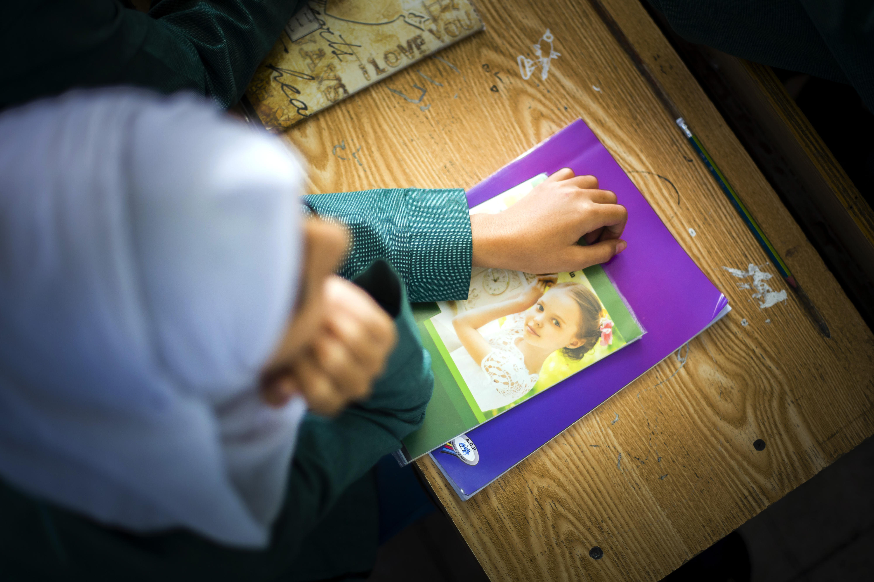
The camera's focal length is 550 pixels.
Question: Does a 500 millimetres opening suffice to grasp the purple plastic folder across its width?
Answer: Yes.

